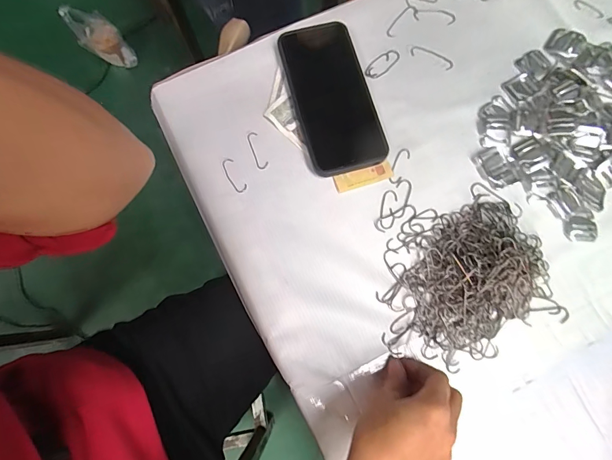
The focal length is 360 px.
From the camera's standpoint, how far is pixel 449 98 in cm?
40.8

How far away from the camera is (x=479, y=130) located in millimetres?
399

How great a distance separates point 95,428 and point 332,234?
0.26 metres

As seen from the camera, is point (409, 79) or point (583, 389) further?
point (409, 79)

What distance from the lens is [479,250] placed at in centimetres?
34.8

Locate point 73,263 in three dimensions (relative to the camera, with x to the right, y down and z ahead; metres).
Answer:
(-0.721, 0.103, 1.132)

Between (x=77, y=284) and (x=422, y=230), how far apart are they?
3.768 feet

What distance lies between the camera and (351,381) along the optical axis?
1.127 feet

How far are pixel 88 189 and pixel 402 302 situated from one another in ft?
0.94

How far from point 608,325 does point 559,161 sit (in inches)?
6.65

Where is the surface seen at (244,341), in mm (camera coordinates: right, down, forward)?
(-70, 127, 415)

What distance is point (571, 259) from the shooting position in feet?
1.21

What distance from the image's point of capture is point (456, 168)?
0.39 meters

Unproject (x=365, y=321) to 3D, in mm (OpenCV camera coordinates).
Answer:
(58, 89, 353)

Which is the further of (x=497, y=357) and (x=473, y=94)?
(x=473, y=94)

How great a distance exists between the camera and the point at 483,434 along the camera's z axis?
0.33m

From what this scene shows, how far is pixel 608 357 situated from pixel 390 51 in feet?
1.26

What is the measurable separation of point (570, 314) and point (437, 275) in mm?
137

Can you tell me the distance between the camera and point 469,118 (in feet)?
1.32

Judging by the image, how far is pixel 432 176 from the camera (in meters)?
0.39

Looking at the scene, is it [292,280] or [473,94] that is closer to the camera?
[292,280]
